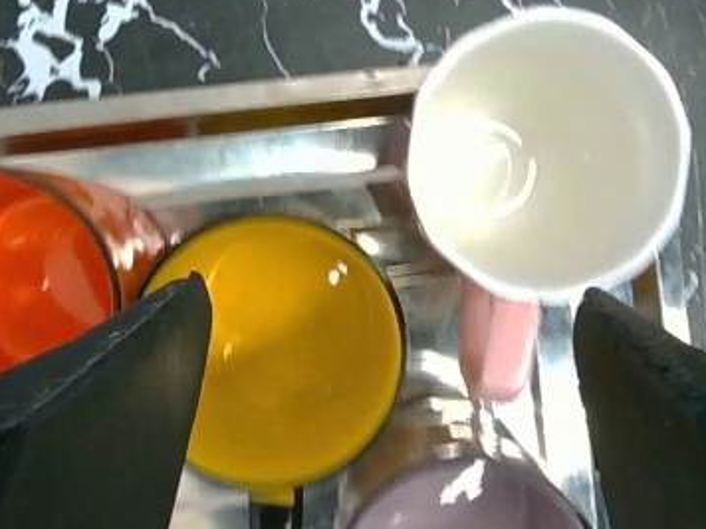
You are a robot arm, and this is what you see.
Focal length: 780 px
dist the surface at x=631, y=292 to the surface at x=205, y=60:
0.21 m
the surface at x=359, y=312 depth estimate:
0.25 m
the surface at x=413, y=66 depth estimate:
0.32 m
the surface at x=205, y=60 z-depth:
0.32 m
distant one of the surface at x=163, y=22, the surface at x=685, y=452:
the surface at x=163, y=22
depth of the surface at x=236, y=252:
0.25 m
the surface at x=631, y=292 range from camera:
0.33 m
